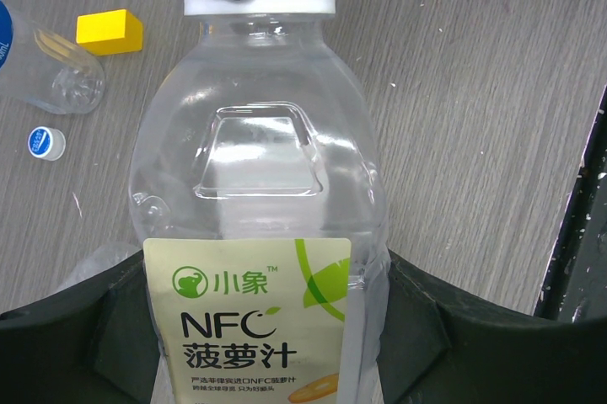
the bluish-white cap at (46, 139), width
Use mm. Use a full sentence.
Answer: From the image, the width of the bluish-white cap at (46, 139) is estimated at 33mm.
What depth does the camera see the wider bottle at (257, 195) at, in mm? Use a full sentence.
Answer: Seen from the camera, the wider bottle at (257, 195) lies at a depth of 86mm.
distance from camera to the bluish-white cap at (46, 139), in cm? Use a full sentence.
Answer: From the lens, the bluish-white cap at (46, 139) is about 33.1cm away.
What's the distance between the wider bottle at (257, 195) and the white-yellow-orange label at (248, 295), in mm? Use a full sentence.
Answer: The segment joining the wider bottle at (257, 195) and the white-yellow-orange label at (248, 295) has a length of 26mm.
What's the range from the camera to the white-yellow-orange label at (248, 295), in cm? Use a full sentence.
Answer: Along the camera's viewing axis, the white-yellow-orange label at (248, 295) is 9.2cm out.
